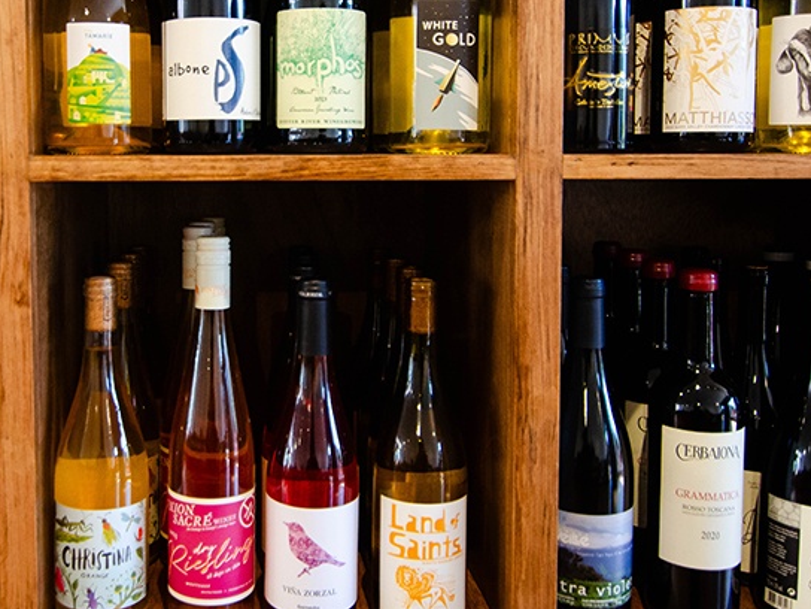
Judging by eye, the wooden shelf at <266, 167> is 29.5 inches from the camera.
Of point <780, 345> and the red wine bottle at <693, 475>, the one in front from the camera's view is the red wine bottle at <693, 475>.
Comparing how far point <161, 253> and the wine bottle at <212, 470> are from the camera, the farther is point <161, 253>.
Looking through the camera, the bottle label at <701, 499> is about 31.9 inches away.
In camera coordinates, point <84, 447> has a depth of 33.1 inches.
Between the red wine bottle at <693, 475> and the bottle label at <701, 499>, the distance is 0.8 inches.
